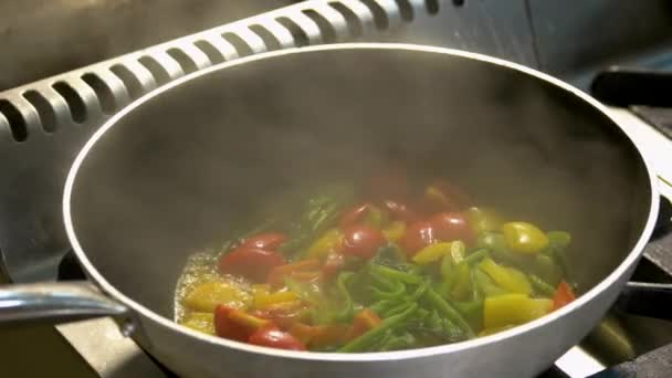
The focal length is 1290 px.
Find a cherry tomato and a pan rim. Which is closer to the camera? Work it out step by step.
Cherry tomato: at (250, 263), depth ≈ 76.0 cm
Pan rim: at (358, 357), depth ≈ 55.0 cm
Depths: 55.0 < 76.0
Closer to the camera: pan rim
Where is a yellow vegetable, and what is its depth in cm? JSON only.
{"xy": [513, 310], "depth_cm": 67.6}
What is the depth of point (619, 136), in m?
0.68
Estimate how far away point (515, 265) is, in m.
0.75
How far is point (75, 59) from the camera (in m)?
0.82
